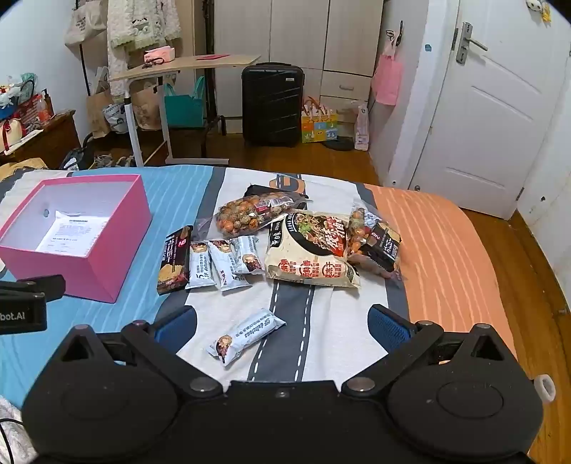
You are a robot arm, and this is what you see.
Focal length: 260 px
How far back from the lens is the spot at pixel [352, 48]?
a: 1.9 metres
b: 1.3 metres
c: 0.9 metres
b
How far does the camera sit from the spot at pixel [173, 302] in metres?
0.4 metres
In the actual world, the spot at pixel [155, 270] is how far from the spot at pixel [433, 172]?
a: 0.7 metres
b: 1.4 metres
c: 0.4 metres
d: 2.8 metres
b
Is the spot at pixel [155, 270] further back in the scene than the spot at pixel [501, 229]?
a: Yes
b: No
b
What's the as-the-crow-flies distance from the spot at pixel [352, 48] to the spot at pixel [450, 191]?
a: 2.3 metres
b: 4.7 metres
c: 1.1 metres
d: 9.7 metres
c
